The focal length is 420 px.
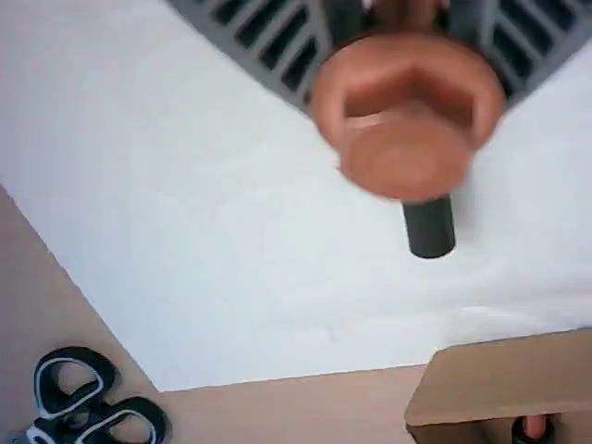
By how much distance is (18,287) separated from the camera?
0.247 m

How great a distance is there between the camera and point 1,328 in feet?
0.791

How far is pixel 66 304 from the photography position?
0.247m

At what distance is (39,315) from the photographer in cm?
24.6

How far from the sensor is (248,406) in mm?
245

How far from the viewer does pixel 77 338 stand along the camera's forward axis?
9.67 inches

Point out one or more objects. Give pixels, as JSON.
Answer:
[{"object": "scissors", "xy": [92, 413]}, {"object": "black sleeve", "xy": [429, 228]}]
